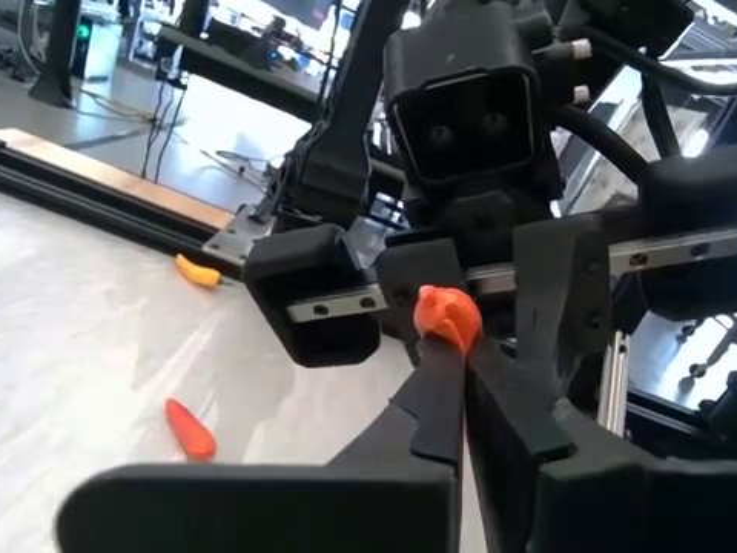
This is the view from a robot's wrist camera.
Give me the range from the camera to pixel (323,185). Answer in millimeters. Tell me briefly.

The distance from the camera to pixel (323,185) is 484 millimeters.

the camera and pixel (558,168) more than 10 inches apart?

Nope

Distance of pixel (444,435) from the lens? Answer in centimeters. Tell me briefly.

In this image, the depth of pixel (444,435) is roughly 6.4 centimeters.

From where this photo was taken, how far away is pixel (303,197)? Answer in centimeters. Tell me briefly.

The camera is separated from pixel (303,197) by 49.0 centimeters.

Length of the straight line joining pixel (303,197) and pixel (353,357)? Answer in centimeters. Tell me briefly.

The 3D distance between pixel (303,197) and pixel (353,357) comes to 29.8 centimeters.

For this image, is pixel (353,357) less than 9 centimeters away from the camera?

Nope

